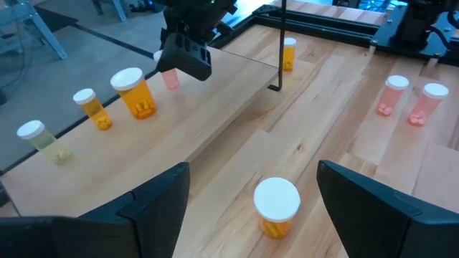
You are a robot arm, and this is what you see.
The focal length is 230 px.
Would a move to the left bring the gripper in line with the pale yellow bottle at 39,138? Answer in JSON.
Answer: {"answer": true}
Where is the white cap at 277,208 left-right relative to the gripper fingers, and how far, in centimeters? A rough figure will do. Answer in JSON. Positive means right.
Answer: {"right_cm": 3}
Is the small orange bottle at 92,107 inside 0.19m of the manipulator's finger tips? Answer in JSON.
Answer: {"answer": false}
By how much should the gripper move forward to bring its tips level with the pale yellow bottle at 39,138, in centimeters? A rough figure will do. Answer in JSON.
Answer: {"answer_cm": 17}
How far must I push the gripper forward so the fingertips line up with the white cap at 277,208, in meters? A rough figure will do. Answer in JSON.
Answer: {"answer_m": 0.09}
